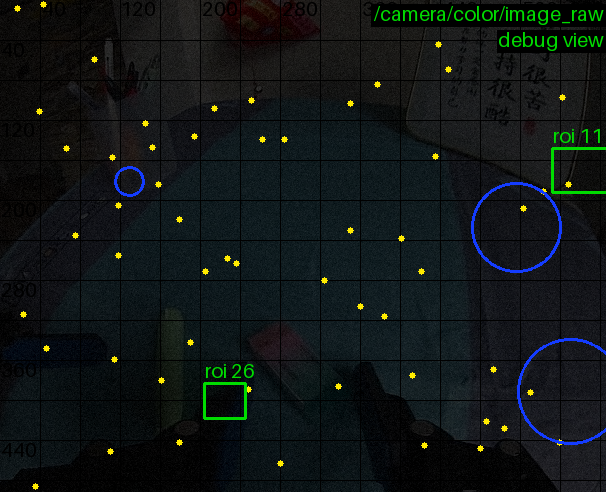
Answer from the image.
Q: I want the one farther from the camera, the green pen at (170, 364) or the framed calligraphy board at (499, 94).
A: the framed calligraphy board
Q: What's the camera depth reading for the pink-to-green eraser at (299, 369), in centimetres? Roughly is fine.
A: 12 cm
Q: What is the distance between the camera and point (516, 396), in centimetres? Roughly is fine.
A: 10 cm
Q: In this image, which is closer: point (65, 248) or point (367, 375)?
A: point (367, 375)
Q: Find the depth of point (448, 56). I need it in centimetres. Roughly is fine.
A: 27 cm
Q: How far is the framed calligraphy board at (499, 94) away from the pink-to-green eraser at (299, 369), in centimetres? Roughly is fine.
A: 32 cm
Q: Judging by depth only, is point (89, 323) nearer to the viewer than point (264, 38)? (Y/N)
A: Y
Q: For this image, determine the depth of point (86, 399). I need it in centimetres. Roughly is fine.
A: 11 cm
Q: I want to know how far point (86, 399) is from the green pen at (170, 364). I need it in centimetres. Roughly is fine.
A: 6 cm
